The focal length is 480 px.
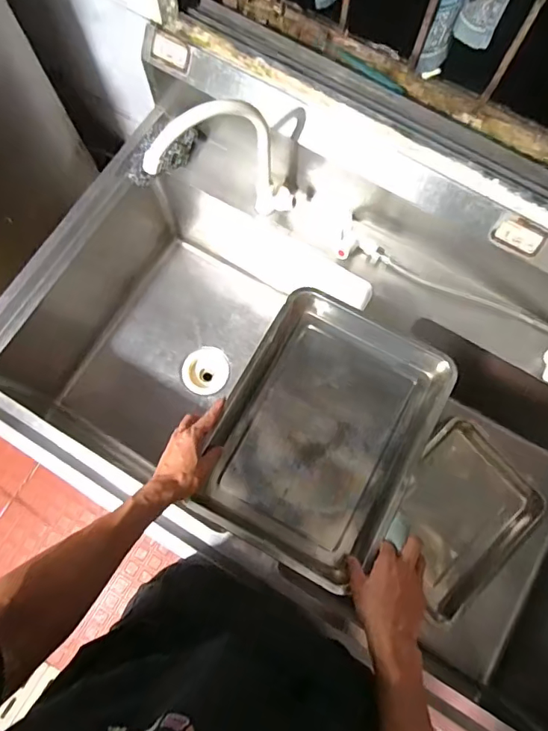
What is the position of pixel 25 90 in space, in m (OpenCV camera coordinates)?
(-0.487, -0.540, 0.949)

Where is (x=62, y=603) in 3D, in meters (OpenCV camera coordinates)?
(-0.206, 0.231, 0.470)

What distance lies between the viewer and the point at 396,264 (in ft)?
2.920

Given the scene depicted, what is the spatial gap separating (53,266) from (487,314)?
0.792 m

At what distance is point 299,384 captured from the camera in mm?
778

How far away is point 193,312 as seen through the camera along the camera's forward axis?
45.78 inches

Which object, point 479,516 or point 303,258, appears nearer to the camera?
point 479,516

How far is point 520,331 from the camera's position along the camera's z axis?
2.856ft

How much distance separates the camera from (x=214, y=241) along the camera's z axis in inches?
47.89

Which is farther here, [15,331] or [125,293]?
[125,293]

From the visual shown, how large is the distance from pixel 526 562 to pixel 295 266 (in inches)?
33.05

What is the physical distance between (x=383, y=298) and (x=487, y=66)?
15.52 inches

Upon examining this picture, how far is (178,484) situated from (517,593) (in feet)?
2.651

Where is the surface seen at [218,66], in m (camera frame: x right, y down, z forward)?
(-0.092, -0.493, 0.798)

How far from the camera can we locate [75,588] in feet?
1.592

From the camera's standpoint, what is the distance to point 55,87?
3.212 ft

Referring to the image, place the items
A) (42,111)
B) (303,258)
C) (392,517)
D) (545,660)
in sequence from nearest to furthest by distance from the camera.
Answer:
(392,517) → (545,660) → (42,111) → (303,258)

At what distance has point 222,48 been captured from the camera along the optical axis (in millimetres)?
800

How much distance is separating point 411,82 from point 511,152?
0.202 m

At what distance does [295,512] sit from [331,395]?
0.189 meters

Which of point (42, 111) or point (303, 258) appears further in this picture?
point (303, 258)

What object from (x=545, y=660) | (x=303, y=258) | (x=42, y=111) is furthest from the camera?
(x=303, y=258)

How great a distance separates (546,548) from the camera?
101.2 centimetres
